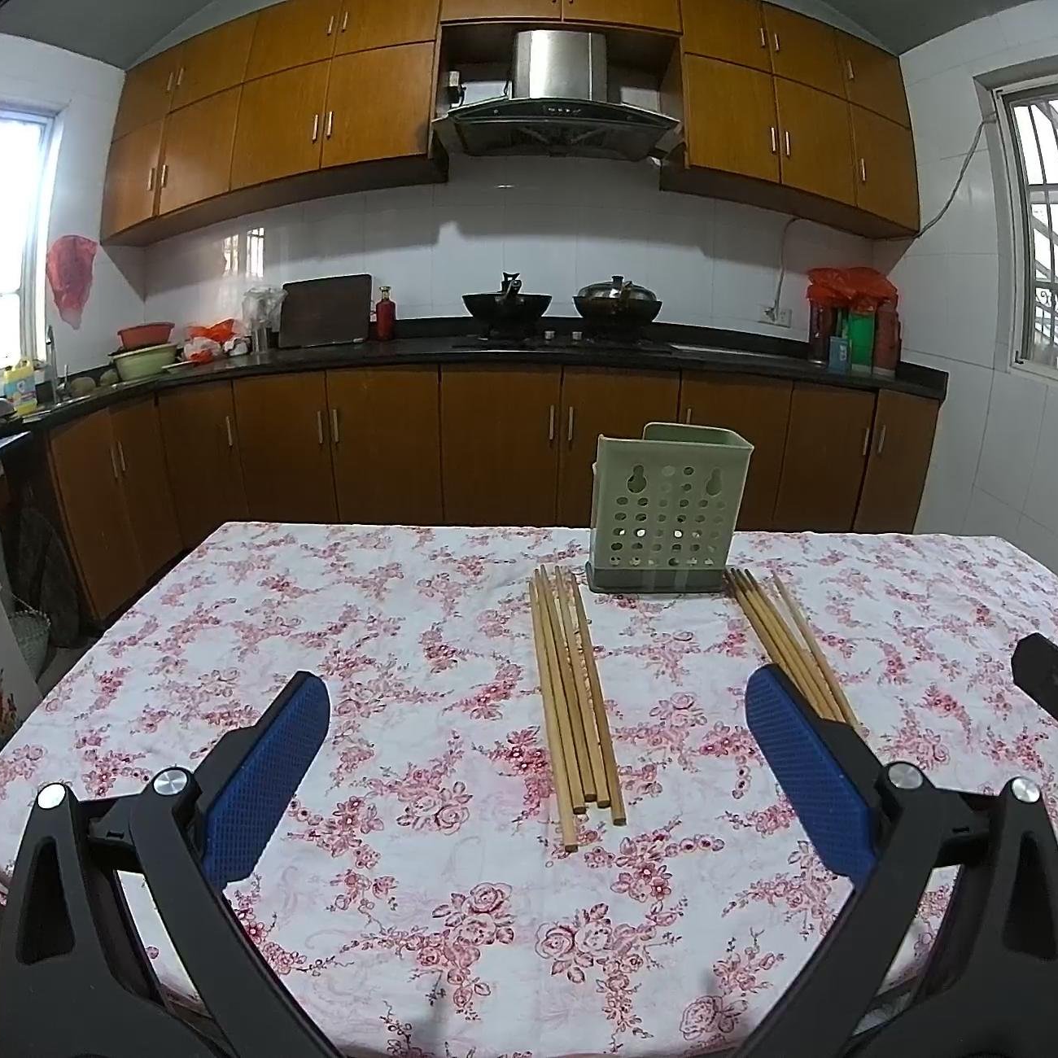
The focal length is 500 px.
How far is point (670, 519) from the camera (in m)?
0.429
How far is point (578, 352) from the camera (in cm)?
149.5
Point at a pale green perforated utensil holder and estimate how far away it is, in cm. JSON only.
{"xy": [668, 494], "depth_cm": 41.8}
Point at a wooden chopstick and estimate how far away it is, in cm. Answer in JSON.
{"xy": [541, 655], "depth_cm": 36.8}
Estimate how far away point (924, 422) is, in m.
1.554
